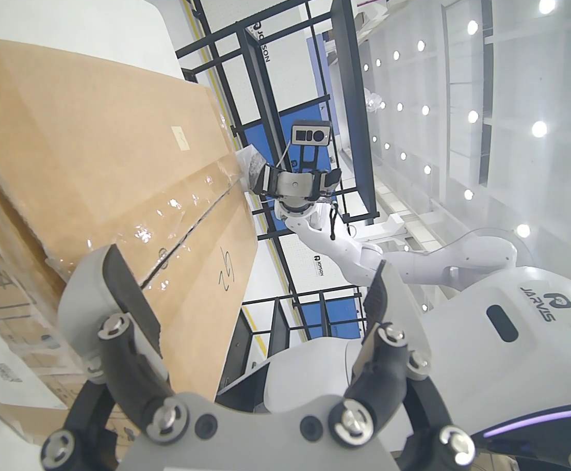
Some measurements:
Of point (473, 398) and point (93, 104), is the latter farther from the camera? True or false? false
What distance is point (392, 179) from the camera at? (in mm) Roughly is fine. around 5811mm
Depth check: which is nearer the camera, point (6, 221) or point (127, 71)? point (6, 221)
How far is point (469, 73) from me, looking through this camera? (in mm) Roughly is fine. around 4350mm
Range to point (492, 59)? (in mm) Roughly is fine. around 4155mm
